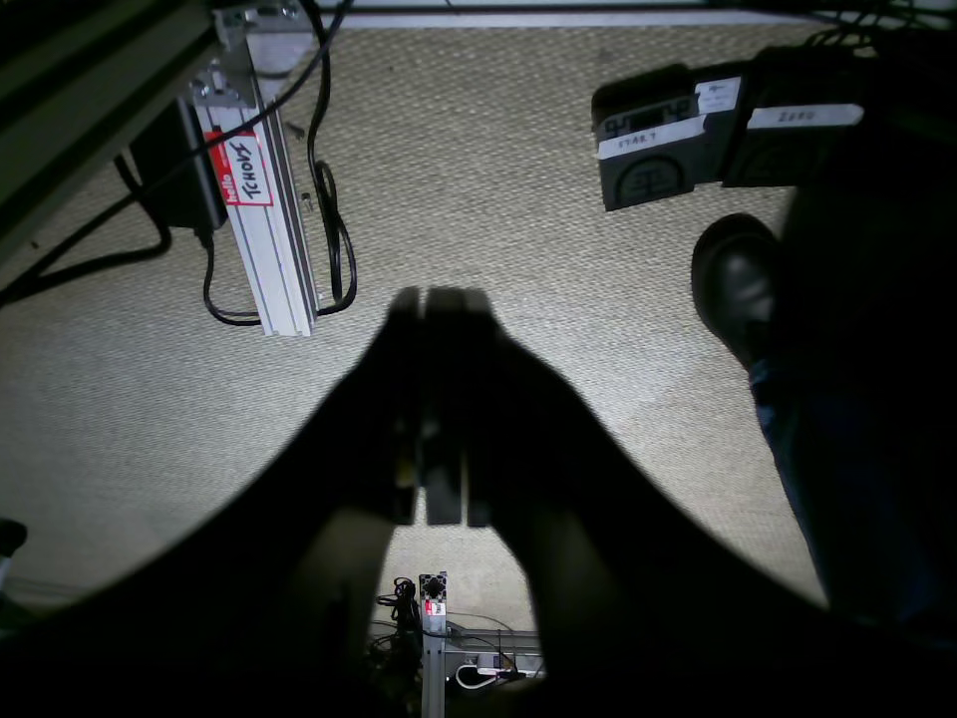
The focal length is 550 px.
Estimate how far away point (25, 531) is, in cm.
126.3
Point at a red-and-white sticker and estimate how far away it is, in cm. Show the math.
Location: (238, 161)
Endpoints: (217, 178), (265, 167)
Size in the image = sqrt((265 - 217)**2 + (178 - 167)**2) = 49 px
Physical size ~ 5.1 cm
Distance from the camera = focal length * physical size / size in the image = 550 * 5.1 / 49 = 57.2 cm
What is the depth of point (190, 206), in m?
0.547
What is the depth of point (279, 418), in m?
0.974
